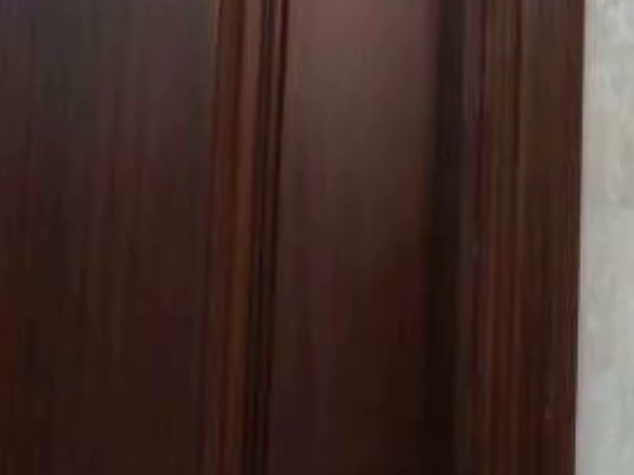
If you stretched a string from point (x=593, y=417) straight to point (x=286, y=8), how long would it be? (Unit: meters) 0.31 meters
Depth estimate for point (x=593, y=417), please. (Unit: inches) 18 inches
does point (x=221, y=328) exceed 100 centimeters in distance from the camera nope
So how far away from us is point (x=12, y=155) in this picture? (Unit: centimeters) 57 centimeters
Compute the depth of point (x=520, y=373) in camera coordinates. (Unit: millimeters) 441 millimeters
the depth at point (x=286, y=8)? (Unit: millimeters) 581 millimeters
